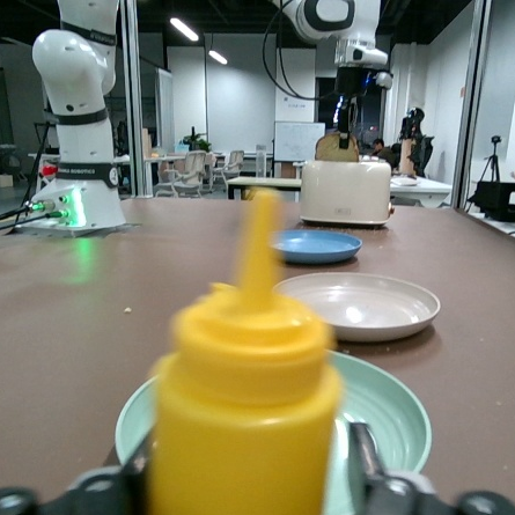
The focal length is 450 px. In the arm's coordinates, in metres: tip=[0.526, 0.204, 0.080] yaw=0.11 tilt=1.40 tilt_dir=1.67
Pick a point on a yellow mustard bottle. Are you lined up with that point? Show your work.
Yellow mustard bottle: at (247, 405)
Going straight down, the gripper lands: below the picture
Error right in the picture ≈ -0.001 m
Error up in the picture ≈ -0.052 m, after correcting for the viewing angle (in raw pixels, the point is above the landing spot)
Picture right, in the arm's axes = (cos(yaw), sin(yaw)) = (cos(0.11), sin(0.11)) = (0.994, 0.110)
Picture up, in the arm's axes = (-sin(yaw), cos(yaw)) = (-0.110, 0.994)
Move = error right × picture right + error up × picture up = -0.001 × (0.994, 0.110) + (-0.052) × (-0.110, 0.994) = (0.005, -0.052) m
Target = tip + move = (0.526, 0.204) + (0.005, -0.052) = (0.531, 0.152) m
Length of the move = √(0.005² + (-0.052)²) = 0.052 m
Lined up (within 0.02 m)? 0.052 ≥ 0.02, so no
